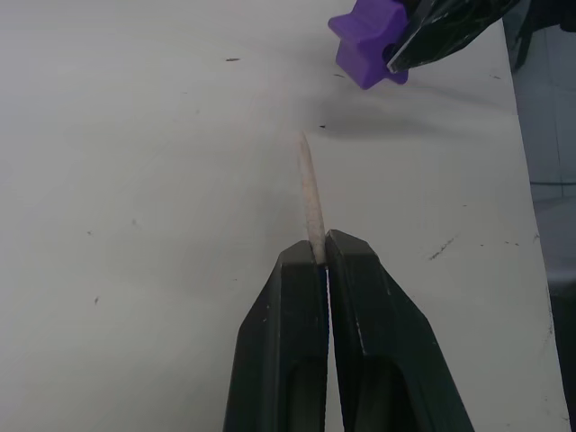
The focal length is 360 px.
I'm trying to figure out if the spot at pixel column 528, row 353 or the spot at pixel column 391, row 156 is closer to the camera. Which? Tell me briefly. The spot at pixel column 528, row 353.
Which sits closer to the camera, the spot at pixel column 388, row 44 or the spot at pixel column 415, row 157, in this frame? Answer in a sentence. The spot at pixel column 388, row 44 sits closer.
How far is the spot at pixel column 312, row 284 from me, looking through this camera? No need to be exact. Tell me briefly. About 7 cm.
